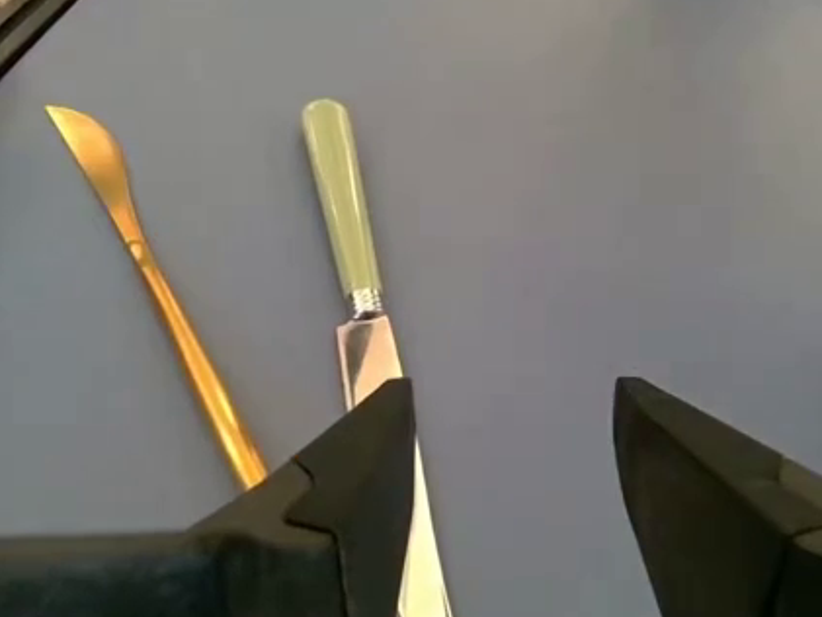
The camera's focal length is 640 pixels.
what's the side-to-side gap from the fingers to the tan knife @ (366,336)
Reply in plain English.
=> 39 millimetres to the left to line up with the tan knife @ (366,336).
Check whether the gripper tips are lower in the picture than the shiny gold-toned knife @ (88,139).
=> Yes.
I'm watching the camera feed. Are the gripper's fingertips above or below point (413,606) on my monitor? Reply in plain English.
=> In the picture, the gripper's fingertips are above point (413,606).
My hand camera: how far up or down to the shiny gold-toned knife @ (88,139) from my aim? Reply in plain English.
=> You need 30 millimetres up.
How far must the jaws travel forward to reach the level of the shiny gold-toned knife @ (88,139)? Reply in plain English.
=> About 154 millimetres along the axis.
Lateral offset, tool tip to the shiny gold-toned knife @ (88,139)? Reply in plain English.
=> That's 150 millimetres to the left.
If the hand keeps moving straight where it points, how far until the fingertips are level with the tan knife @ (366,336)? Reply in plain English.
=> Roughly 102 millimetres ahead of the tips.
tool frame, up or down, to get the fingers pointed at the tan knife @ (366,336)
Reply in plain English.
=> In the gripper's own frame, pointing straight at the tan knife @ (366,336) requires the gripper to move down.
